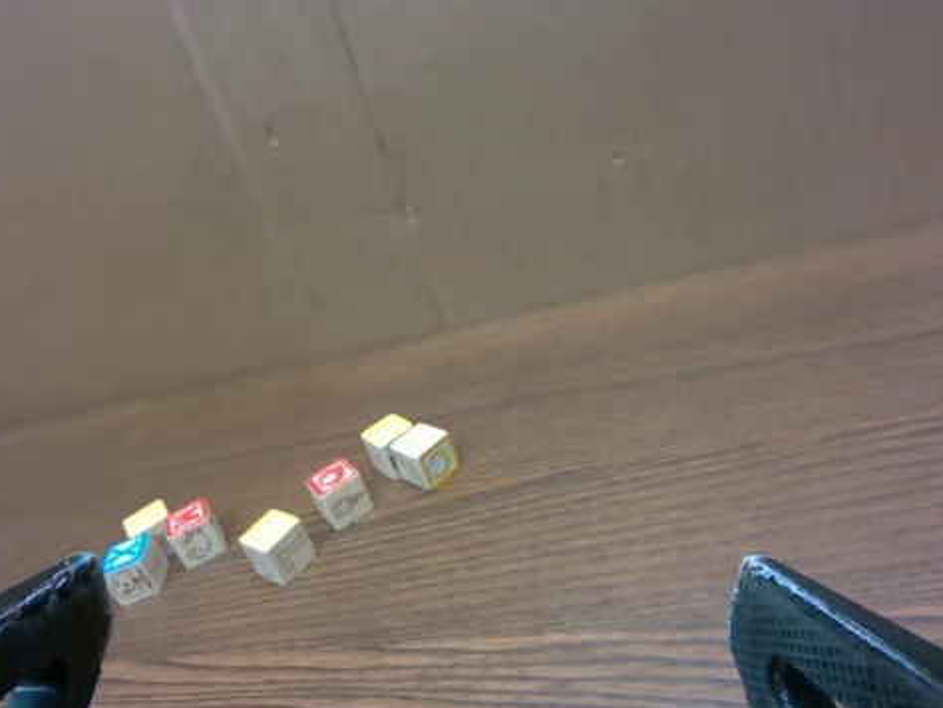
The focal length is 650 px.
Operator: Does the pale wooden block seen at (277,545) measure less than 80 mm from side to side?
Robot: Yes.
